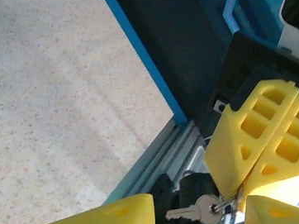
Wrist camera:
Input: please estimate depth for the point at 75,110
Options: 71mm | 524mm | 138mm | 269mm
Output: 524mm
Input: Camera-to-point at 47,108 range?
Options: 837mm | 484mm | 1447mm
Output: 484mm
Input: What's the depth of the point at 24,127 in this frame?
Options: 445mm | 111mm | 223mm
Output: 445mm
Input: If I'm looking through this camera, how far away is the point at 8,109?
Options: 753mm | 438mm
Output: 438mm
